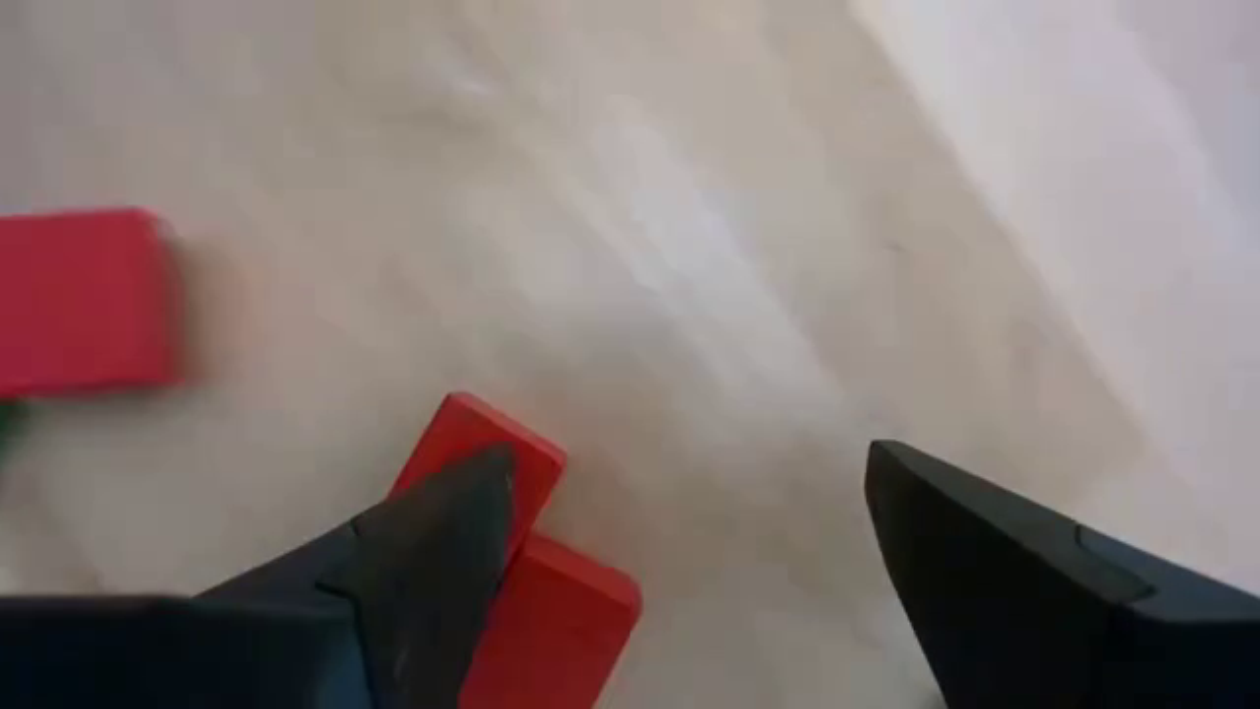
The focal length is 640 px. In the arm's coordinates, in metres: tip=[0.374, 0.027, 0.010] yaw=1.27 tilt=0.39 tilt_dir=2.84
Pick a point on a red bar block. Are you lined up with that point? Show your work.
Red bar block: at (469, 426)
Going straight down, the gripper lands at: (690, 453)
Offset right in the image ~ -0.040 m
Offset up in the image ~ 0.007 m
Image right, in the arm's axes = (cos(yaw), sin(yaw)) = (cos(1.27), sin(1.27)) = (0.296, 0.955)
Image up, in the arm's axes = (-sin(yaw), cos(yaw)) = (-0.955, 0.296)
Move = offset right * image right + offset up * image up = -0.040 * (0.296, 0.955) + 0.007 * (-0.955, 0.296) = (-0.019, -0.036) m
New position = tip + move = (0.374, 0.027) + (-0.019, -0.036) = (0.355, -0.009) m
Length of the move = sqrt((-0.019)**2 + (-0.036)**2) = 0.041 m
Lined up (within 0.02 m)? 0.041 >= 0.02, so no
